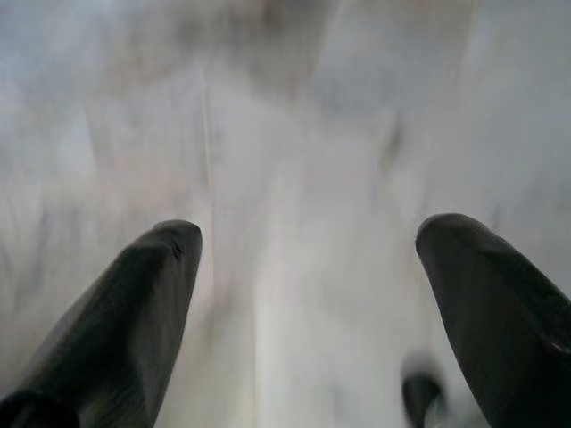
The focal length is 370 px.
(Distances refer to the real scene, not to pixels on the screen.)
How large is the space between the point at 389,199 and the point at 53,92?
1.017 m

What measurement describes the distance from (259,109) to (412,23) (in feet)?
1.426

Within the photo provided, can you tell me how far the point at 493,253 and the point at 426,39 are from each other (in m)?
0.955

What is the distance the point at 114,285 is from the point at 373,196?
684mm

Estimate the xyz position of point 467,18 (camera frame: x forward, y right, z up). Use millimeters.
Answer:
(886, 435, 478)

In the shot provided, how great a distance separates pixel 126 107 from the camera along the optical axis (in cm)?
96.5

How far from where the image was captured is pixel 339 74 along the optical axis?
0.863m

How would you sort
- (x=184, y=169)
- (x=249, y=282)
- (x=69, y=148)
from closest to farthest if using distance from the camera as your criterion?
(x=249, y=282) < (x=184, y=169) < (x=69, y=148)

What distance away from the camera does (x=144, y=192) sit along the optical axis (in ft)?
2.843

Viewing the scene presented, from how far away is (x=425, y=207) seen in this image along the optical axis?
0.697m

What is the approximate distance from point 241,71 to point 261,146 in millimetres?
228

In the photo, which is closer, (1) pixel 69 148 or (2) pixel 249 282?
(2) pixel 249 282

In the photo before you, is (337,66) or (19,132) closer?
(337,66)

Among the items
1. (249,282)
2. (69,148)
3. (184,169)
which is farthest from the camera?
(69,148)

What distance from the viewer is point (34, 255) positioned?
901mm

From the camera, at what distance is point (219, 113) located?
884 millimetres

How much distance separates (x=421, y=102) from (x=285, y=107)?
0.312m

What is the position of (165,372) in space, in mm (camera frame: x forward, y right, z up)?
(75, -26, -33)

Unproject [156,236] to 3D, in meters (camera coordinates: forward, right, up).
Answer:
(0.084, -0.031, -0.006)

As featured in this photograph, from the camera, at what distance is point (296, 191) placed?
2.494ft

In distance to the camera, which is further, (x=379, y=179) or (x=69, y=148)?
(x=69, y=148)

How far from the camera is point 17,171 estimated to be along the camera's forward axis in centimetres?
100.2

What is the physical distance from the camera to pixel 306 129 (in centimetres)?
82.1
